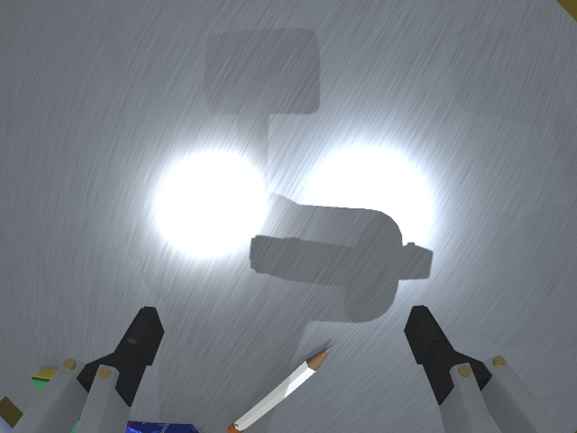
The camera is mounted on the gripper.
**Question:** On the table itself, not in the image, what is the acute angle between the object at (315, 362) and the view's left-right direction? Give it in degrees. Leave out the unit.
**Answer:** 55

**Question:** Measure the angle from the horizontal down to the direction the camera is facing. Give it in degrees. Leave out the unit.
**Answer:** 76

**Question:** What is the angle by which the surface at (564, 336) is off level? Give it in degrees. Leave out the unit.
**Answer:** 0

